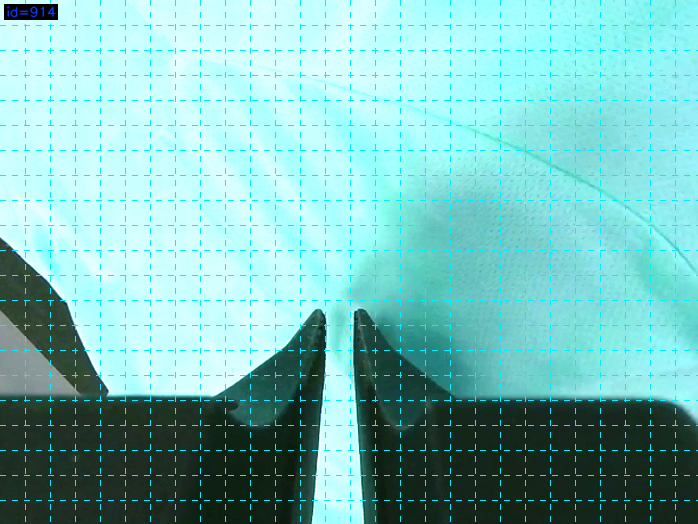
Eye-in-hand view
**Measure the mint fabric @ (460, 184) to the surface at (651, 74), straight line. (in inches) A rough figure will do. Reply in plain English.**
Close to 2 inches.

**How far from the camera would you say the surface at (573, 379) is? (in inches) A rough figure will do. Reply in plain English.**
The camera is 5 inches from the surface at (573, 379).

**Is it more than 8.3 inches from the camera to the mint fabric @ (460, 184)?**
no

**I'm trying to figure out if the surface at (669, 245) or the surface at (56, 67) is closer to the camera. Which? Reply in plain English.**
The closer one is the surface at (669, 245).

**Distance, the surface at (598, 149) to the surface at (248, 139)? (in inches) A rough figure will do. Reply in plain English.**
Best guess: 4 inches.

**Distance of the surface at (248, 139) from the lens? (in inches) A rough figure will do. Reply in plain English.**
It's about 6 inches away.

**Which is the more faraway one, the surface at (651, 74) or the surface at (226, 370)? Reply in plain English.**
The surface at (226, 370) is further.

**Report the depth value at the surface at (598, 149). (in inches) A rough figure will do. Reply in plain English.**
Looks like 4 inches.

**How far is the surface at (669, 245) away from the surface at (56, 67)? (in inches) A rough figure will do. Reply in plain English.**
Approximately 10 inches.

